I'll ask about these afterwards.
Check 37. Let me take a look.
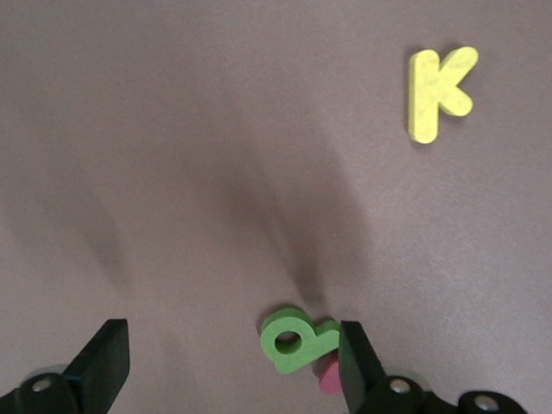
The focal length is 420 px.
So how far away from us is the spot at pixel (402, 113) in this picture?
6.3 inches
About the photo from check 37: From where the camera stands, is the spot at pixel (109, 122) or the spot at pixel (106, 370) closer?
The spot at pixel (106, 370)
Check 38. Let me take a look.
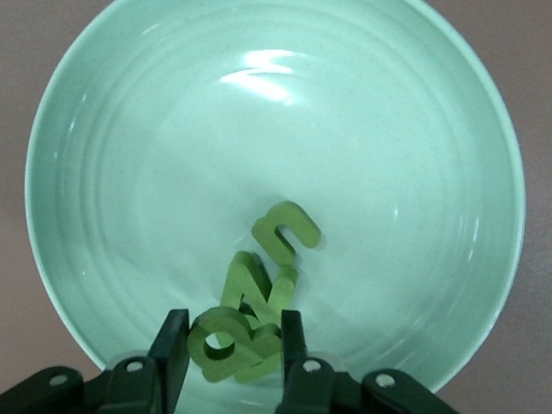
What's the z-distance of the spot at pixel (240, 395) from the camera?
7.7 inches
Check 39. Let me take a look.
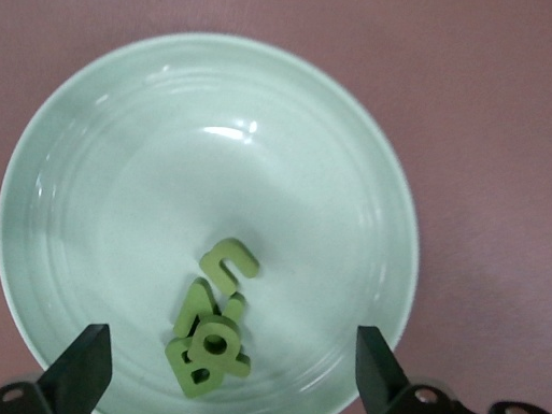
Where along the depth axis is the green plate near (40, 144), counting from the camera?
7.6 inches
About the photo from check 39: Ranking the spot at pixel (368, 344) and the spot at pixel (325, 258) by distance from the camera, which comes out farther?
The spot at pixel (325, 258)
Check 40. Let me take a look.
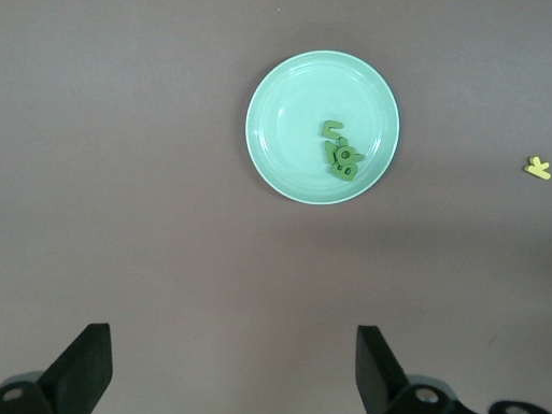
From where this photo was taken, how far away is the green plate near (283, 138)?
22.3 inches
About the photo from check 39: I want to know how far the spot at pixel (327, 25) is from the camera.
7.8 inches
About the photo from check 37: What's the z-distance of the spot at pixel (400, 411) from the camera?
4.0 inches
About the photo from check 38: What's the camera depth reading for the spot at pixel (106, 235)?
7.7 inches
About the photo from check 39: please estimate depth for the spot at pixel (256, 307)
8.6 inches
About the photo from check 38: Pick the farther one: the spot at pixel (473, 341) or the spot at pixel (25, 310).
The spot at pixel (25, 310)
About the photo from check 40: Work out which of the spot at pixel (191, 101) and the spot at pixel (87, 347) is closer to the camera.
The spot at pixel (87, 347)
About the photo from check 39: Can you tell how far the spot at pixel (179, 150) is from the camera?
8.2 inches
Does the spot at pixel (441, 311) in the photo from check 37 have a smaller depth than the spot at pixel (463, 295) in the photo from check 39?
Yes
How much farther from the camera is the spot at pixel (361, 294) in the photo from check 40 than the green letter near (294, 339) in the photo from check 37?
17.4 inches
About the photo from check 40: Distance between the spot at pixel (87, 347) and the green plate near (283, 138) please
18.2 inches
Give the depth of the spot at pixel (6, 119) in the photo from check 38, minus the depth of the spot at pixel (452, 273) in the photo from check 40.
-16.5 inches
